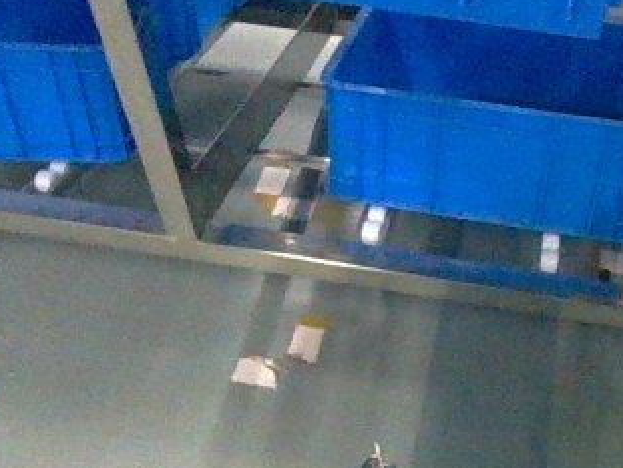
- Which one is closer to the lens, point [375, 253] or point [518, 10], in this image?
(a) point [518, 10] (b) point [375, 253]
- (a) point [518, 10]
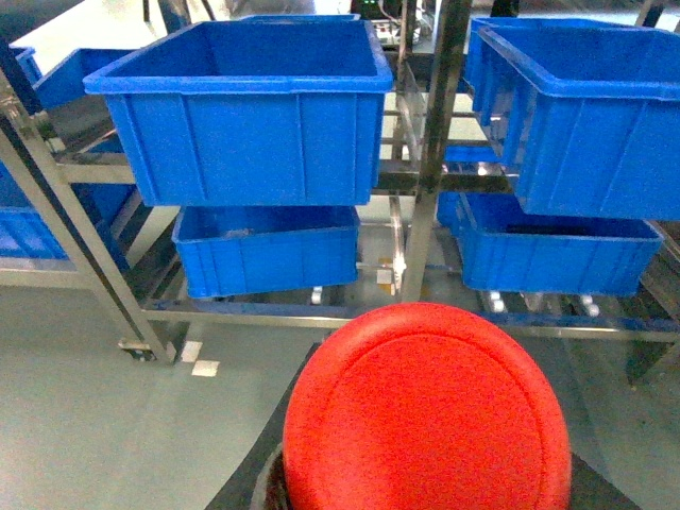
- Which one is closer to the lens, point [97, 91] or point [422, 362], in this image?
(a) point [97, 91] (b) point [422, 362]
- (b) point [422, 362]
